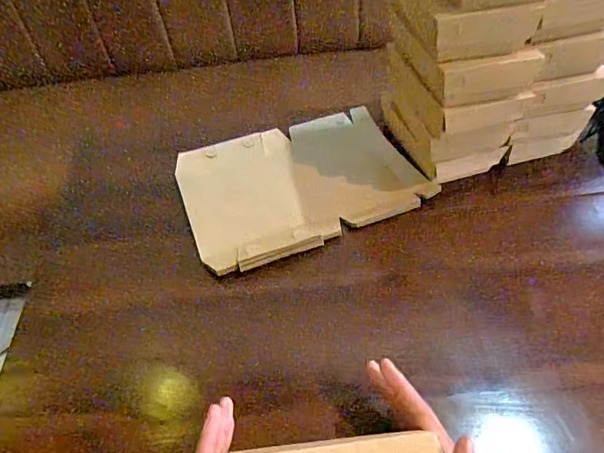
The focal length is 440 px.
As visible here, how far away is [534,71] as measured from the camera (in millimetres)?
478

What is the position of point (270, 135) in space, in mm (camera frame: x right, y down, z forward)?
(-51, -146, 704)

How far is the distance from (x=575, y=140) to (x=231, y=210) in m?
0.493

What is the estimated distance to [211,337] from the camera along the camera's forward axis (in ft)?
1.685

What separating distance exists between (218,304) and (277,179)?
20.7cm

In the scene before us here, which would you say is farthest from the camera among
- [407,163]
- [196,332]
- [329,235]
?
[407,163]

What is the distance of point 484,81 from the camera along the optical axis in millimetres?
520

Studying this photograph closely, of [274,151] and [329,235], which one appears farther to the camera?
[274,151]

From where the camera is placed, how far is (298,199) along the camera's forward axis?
1.984 ft

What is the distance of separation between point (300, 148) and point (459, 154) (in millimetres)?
235

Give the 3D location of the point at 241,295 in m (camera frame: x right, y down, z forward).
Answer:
(-0.074, 0.085, 0.538)

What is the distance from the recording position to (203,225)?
1.889 feet

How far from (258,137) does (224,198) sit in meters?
0.142

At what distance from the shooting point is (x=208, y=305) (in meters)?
0.520

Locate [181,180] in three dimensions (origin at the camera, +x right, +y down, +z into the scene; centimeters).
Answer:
(-17.7, -6.7, 64.5)

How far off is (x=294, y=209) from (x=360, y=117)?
223mm

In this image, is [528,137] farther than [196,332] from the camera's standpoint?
Yes

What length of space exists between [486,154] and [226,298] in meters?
0.385

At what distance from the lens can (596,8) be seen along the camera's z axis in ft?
1.599

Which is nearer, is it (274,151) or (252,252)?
(252,252)

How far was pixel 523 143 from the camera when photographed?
0.603 m

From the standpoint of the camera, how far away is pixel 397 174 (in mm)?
626

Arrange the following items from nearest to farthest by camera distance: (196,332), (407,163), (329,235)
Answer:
(196,332) < (329,235) < (407,163)
